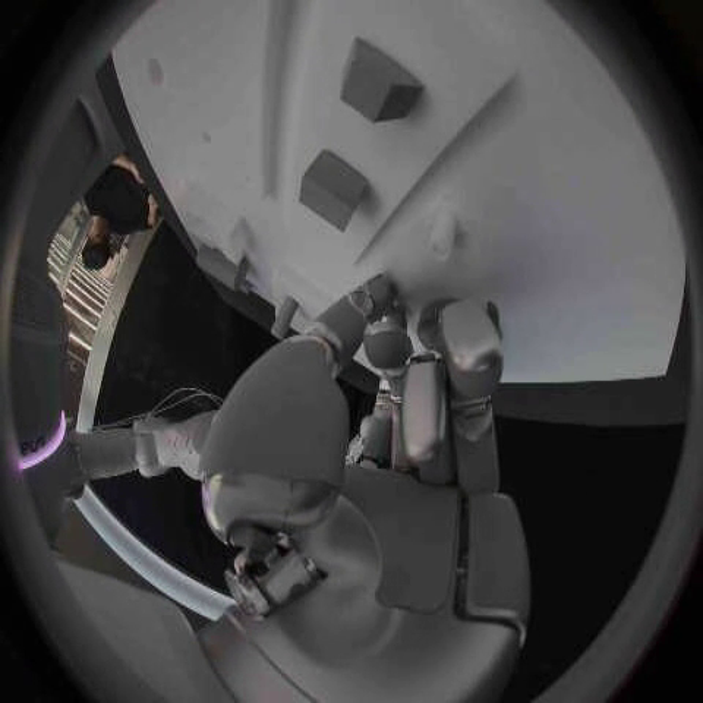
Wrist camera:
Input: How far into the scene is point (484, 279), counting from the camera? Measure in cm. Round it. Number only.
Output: 9
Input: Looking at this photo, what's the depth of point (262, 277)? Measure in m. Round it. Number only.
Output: 0.22
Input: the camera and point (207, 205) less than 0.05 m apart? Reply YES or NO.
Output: NO.
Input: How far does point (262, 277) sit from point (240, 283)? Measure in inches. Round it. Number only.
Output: 1
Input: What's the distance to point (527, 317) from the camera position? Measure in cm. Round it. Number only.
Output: 9
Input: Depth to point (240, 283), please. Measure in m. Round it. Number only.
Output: 0.21
